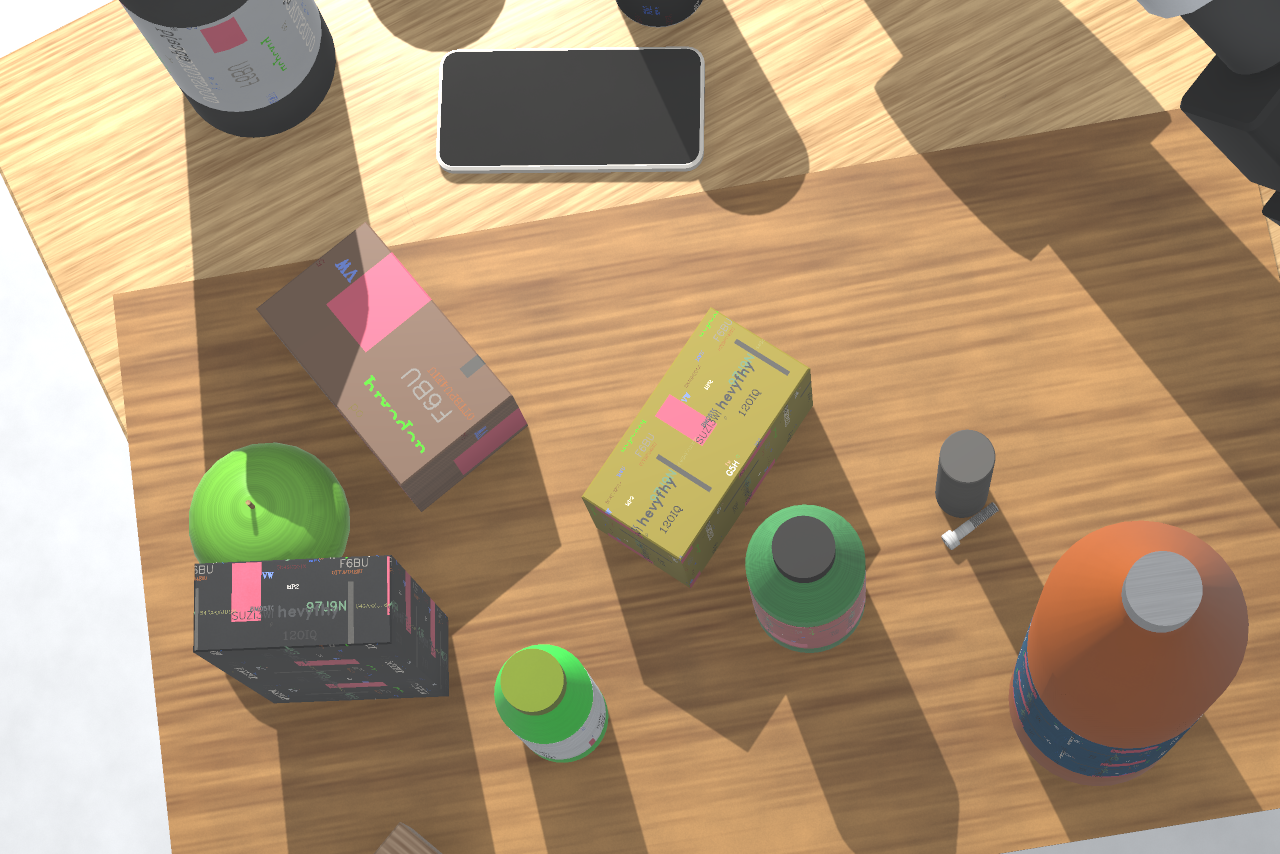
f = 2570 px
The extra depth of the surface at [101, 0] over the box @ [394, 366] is 3.3 feet.
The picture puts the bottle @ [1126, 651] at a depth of 3.4 feet.
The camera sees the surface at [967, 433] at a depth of 4.2 feet.
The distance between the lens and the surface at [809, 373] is 4.3 feet.
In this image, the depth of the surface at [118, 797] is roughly 7.1 feet.
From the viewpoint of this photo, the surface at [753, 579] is 4.1 feet away.
